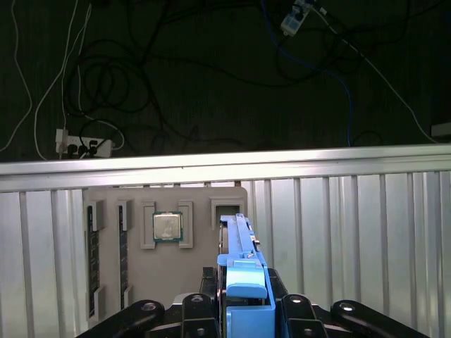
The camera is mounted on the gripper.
Operator: To grasp the square processor chip, what opening width is needed?
Robot: 3.6 centimetres
Operator: So how far is the grey tray at (190, 267) from the ribbed metal table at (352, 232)?
Robot: 22.2 centimetres
Operator: I want the one farther from the camera, the square processor chip or the power strip.
Robot: The power strip
Operator: Need the closer of the disk and the grey tray to the camera.
Robot: The disk
